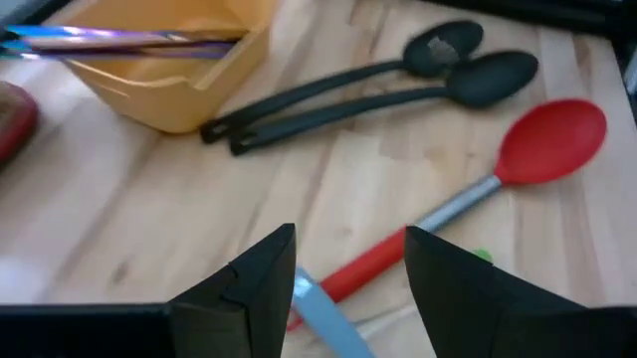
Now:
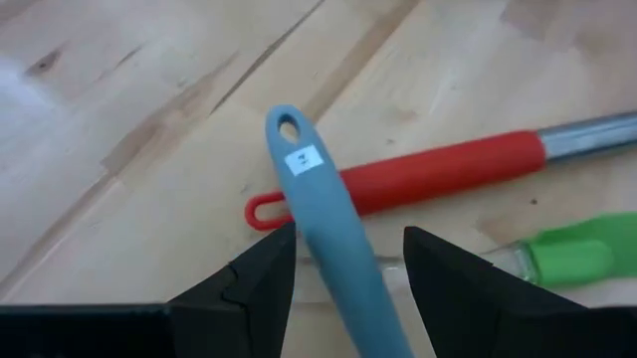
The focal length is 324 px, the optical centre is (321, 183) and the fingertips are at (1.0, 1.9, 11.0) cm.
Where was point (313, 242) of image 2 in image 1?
[315, 328]
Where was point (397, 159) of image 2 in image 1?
[348, 264]
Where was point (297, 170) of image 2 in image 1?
[299, 293]
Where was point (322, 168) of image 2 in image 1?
[312, 289]
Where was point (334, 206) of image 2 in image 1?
[323, 306]
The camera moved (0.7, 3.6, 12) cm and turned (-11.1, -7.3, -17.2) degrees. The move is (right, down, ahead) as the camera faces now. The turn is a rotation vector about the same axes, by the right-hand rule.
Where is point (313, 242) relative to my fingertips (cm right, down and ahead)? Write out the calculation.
Same point in image 1: (315, 328)
Lens distortion: small, but the parallax is too slight for a reliable depth
Depth by eye ≈ 12.2 cm
Right of the camera = (x - centre x) * depth / focal length = (313 - 321) * 12.2 / 324 = -0.3 cm
Down from the camera = (y - centre y) * depth / focal length = (242 - 183) * 12.2 / 324 = 2.2 cm
From the fingertips = (right, down, depth) - fingertips = (-0.3, 2.2, 12.2) - (1.0, 1.9, 11.0) = (-1.3, 0.3, 1.2) cm
Is that point where the fingertips would close? maybe
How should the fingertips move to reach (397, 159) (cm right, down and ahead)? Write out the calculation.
Same point in image 1: (348, 264)
Lens distortion: small
Without the rotation = (348, 264) rotated by (11.1, 7.3, 17.2) degrees = (373, 211)
Disparity in y = 211 - 159 = 52 px
Pixels from centre = 211 - 183 = 28 px
Depth = (focal length * move down - pixels from centre * move ahead) / disparity = (324 * 3.6 - 28 * 12) / 52 = (1166.4 - 336) / 52 = 830.4 / 52 = 16.0 cm
Right of the camera = (x - centre x) * depth / focal length = (397 - 321) * 16.0 / 324 = 3.8 cm
Down from the camera = (y - centre y) * depth / focal length = (159 - 183) * 16.0 / 324 = -1.2 cm
From the fingertips = (right, down, depth) - fingertips = (3.8, -1.2, 16.0) - (1.0, 1.9, 11.0) = (2.8, -3.1, 5.0) cm
Is that point where the fingertips would close? no
